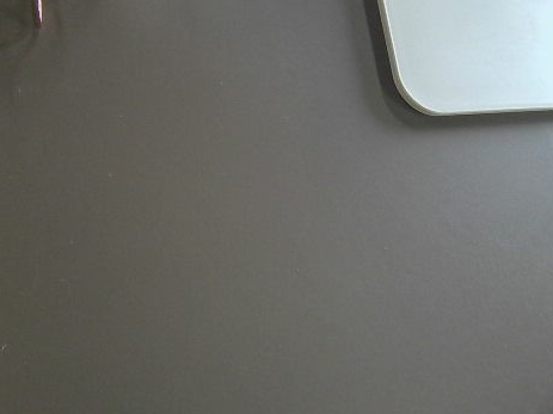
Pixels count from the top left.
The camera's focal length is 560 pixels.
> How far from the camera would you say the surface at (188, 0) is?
roughly 39.1 centimeters
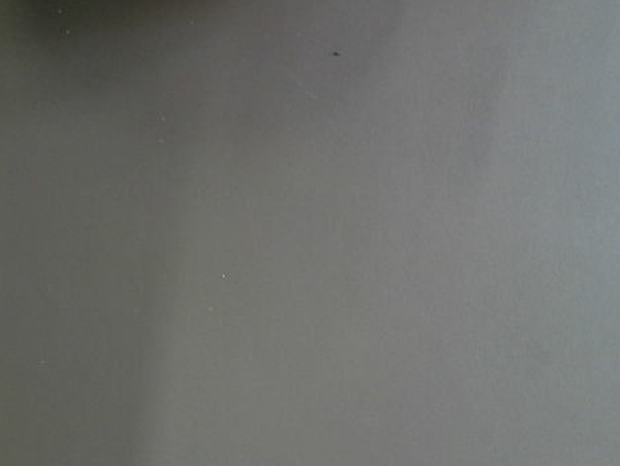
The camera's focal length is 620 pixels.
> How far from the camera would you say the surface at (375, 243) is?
roughly 33.6 centimeters
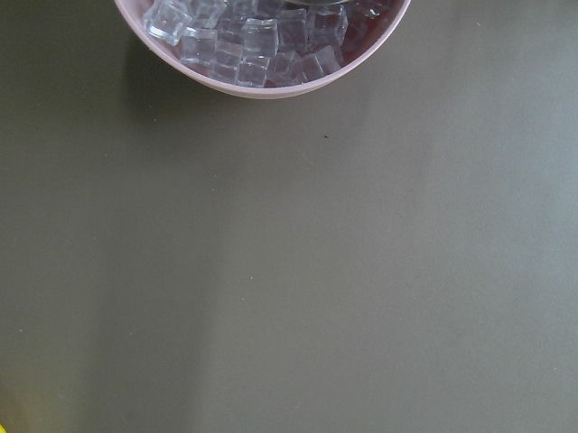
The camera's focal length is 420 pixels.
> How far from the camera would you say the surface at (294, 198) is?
roughly 34.6 centimeters
